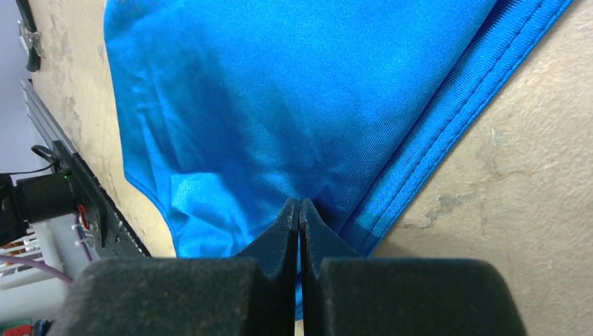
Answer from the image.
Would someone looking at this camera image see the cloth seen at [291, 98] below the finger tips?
No
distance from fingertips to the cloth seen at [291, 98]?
Approx. 5 cm
